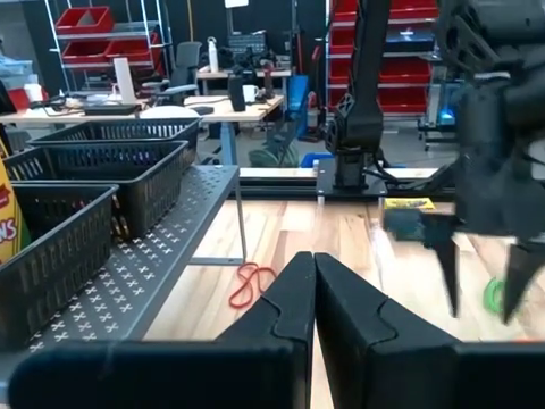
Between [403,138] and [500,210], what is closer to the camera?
[500,210]

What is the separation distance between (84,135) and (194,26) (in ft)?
11.74

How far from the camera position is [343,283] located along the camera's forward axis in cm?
8.1

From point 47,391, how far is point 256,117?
6.079 ft

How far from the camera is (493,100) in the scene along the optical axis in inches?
11.18

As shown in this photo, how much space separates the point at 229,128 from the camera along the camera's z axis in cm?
216.3

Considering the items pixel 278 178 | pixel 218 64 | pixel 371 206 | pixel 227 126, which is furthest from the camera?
pixel 218 64

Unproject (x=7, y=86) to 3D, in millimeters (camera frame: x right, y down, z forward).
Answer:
(-1529, -678, 2143)

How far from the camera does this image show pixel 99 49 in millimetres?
3609

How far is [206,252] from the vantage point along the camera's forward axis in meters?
0.53

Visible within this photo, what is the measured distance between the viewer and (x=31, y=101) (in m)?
2.19

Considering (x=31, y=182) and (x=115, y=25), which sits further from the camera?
(x=115, y=25)

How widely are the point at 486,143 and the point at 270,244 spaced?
32.8 cm

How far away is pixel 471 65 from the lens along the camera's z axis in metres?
0.29

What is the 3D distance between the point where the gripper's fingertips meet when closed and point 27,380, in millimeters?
82

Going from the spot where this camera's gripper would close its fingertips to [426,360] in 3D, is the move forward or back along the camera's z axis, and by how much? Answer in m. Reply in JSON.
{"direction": "back", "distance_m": 0.069}

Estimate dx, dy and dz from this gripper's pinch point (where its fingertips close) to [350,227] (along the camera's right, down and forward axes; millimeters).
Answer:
(110, 16, 465)

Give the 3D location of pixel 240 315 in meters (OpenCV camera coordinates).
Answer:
(-0.035, 0.121, 0.403)

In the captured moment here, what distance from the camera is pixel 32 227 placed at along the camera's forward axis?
0.875ft

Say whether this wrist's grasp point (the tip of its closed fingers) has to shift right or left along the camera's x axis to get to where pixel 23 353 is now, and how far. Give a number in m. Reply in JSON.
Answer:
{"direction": "left", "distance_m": 0.136}

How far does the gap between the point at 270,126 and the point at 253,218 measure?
1.91 metres

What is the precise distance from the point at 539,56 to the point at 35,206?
0.37 metres

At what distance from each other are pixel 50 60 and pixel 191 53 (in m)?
1.60

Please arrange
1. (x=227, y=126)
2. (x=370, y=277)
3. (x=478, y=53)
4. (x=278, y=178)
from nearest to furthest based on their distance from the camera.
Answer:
(x=478, y=53), (x=370, y=277), (x=278, y=178), (x=227, y=126)

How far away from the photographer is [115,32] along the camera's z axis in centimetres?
358.0

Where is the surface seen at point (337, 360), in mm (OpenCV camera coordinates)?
(14, 33, 77)

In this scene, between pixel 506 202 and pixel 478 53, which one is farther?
pixel 478 53
